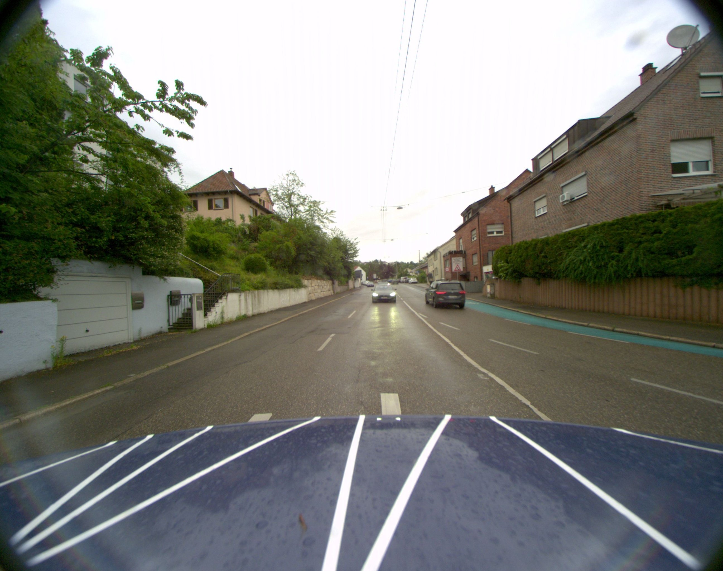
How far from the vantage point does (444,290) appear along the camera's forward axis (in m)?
14.0

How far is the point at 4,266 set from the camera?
15.3 ft

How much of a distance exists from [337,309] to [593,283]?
1351cm

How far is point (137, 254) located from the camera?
790cm

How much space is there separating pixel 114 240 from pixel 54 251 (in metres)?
2.27

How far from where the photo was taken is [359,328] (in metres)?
9.86

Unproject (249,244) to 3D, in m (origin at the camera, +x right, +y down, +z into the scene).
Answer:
(-9.57, -3.73, 21.46)

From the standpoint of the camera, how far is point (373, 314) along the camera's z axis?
1391 cm

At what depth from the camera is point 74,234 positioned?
254 inches

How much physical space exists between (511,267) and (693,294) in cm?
813

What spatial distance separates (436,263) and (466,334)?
1544 inches

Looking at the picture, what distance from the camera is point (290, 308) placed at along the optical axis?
18.7 m

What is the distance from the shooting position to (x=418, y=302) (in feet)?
67.3

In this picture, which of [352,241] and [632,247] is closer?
[632,247]

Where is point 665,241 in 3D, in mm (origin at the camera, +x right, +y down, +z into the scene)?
(10598, -1648, 8897)

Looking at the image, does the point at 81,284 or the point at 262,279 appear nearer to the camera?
the point at 81,284

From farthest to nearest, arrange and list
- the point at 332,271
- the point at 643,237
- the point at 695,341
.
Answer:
1. the point at 332,271
2. the point at 643,237
3. the point at 695,341

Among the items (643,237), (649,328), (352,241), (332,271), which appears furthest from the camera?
(352,241)

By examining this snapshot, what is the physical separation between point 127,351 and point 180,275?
455 centimetres

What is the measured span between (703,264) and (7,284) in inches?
714

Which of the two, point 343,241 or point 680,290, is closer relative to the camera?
point 680,290

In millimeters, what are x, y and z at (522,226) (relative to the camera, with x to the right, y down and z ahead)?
(12780, -4926, 20298)

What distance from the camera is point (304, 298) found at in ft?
74.6
